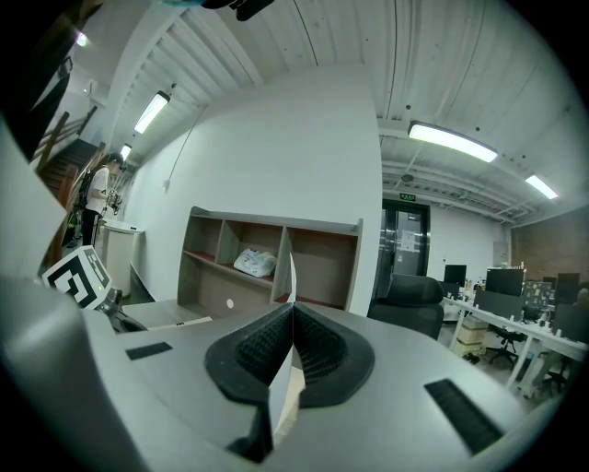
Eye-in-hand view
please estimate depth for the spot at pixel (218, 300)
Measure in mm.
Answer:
711 millimetres
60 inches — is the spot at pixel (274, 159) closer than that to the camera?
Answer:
yes
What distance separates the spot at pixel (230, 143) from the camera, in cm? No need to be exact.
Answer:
91 centimetres
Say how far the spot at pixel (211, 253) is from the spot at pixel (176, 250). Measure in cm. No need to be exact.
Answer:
50 centimetres
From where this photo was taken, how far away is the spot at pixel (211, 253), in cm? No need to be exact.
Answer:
77 centimetres
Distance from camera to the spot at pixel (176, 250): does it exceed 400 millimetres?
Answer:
yes
